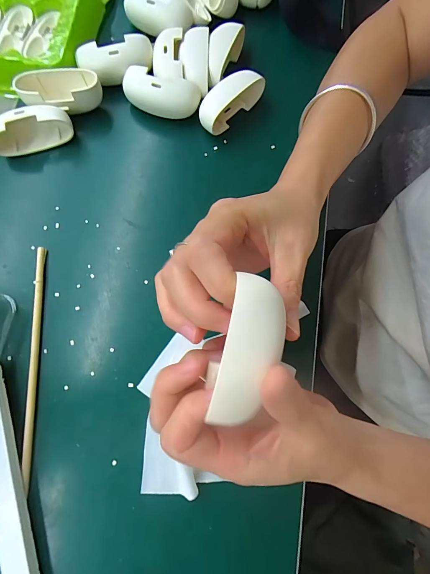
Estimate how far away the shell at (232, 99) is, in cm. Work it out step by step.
Edge pixels: (202, 126), (260, 75)
Real size ≈ 7.1 cm
Size in the image = √((260 - 202)² + (126 - 75)²) = 77 px
Focal length ≈ 290 px
Distance = focal length · real size / size in the image = 290 · 7.1 / 77 = 26.7 cm
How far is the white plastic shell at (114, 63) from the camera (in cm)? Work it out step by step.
Edge pixels: (77, 66), (152, 51)
Real size ≈ 7.1 cm
Size in the image = √((152 - 77)² + (66 - 51)²) = 76 px
Distance = focal length · real size / size in the image = 290 · 7.1 / 76 = 27.1 cm
